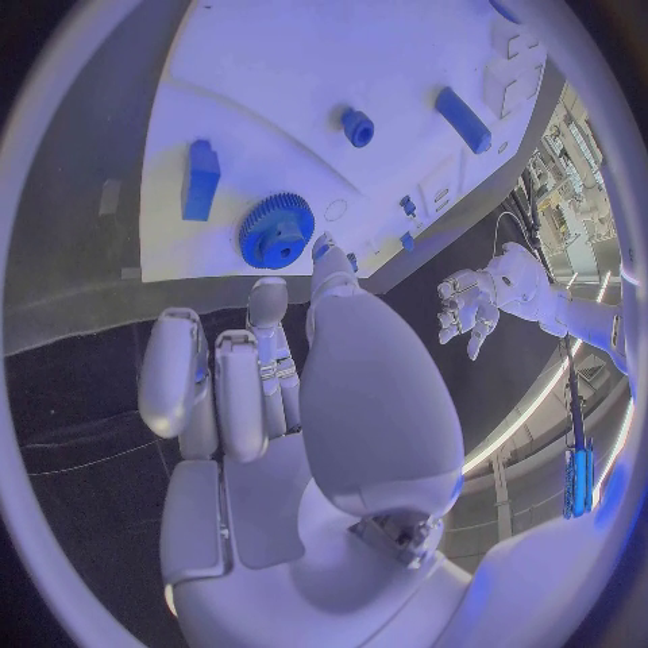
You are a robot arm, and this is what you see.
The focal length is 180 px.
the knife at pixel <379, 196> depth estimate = can't see any knife
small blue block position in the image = <200, 178>
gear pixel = <276, 230>
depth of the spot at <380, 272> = 40.8 cm
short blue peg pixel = <358, 127>
